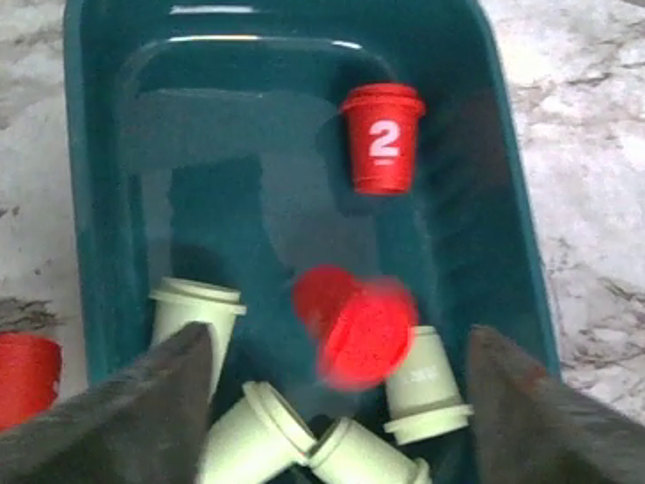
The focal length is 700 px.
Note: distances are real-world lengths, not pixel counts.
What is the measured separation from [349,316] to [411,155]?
9.1 cm

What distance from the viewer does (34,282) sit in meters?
0.271

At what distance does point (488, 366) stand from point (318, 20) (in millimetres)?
228

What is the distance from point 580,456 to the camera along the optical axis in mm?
78

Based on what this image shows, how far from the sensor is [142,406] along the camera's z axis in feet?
0.323

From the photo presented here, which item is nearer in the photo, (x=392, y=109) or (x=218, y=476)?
(x=218, y=476)

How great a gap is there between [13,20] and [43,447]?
256 millimetres

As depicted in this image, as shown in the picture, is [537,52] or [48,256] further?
[537,52]

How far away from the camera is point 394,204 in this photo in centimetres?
32.0

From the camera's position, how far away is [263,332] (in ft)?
0.950

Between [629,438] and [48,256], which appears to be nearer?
[629,438]

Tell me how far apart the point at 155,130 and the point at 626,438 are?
24.6 centimetres

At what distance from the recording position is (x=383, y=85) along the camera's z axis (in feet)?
0.991

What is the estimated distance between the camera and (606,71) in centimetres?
38.2

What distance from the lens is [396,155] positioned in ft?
0.975

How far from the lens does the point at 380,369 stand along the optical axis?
254mm

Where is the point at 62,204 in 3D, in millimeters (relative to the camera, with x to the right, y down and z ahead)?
(-103, -15, 281)

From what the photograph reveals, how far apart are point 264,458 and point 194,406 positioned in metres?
0.132

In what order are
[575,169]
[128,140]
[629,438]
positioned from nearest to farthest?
[629,438] < [128,140] < [575,169]

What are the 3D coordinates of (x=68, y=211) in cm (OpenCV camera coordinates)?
(-10.1, -1.2, 28.1)

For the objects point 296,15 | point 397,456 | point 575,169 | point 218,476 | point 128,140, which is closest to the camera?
point 218,476

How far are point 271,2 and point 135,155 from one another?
87mm

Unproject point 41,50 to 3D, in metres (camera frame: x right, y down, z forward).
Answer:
(-0.116, -0.079, 0.292)
